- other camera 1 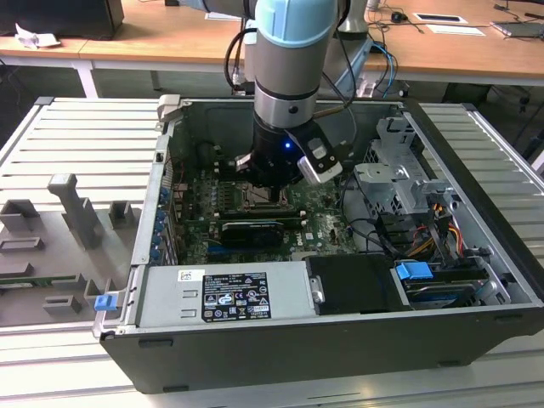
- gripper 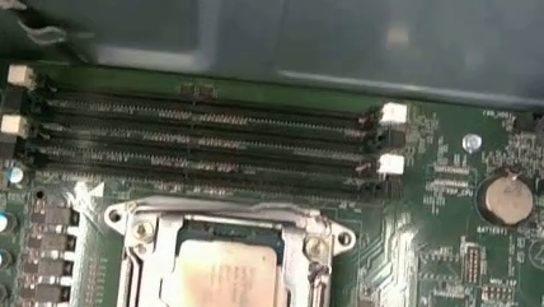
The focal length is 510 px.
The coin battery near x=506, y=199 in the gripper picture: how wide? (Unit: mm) 24
